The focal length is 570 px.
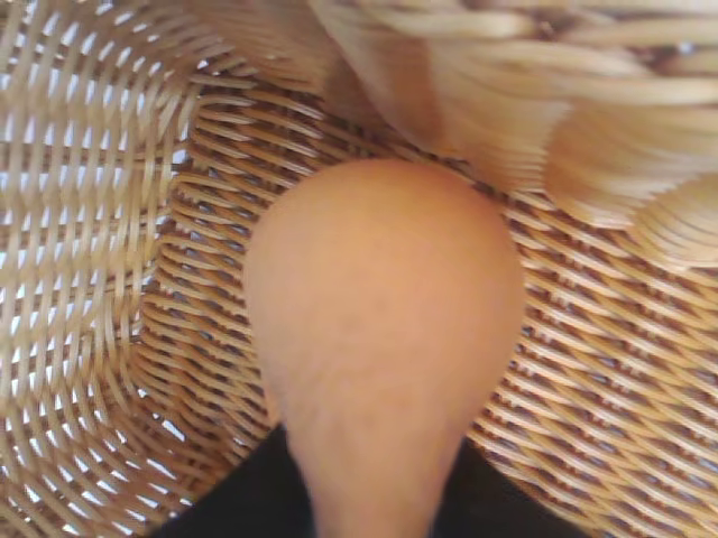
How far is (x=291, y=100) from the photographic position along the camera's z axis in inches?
6.64

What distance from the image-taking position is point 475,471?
8.0cm

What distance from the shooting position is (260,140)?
0.174m

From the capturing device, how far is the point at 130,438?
19.6cm

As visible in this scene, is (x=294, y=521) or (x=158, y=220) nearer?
(x=294, y=521)

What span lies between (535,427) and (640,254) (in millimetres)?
56

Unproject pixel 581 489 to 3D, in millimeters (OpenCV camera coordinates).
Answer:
(62, 66, 164)

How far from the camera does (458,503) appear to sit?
7.2 centimetres

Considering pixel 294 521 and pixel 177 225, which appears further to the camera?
pixel 177 225

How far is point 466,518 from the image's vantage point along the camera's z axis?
0.068 metres

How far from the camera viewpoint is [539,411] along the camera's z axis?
0.164m

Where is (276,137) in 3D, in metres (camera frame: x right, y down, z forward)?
(-0.026, -0.036, 0.172)

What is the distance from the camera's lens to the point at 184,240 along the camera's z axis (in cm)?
18.7

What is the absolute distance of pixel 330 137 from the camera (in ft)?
0.551

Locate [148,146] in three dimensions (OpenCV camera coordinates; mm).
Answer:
(-65, -34, 175)

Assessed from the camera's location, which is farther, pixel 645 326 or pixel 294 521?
pixel 645 326

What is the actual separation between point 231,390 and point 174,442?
0.029m

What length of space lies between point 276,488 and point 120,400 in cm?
14.5

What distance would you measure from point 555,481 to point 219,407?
0.108 m

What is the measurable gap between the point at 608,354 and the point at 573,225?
37 millimetres

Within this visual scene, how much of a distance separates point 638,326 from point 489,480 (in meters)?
0.093
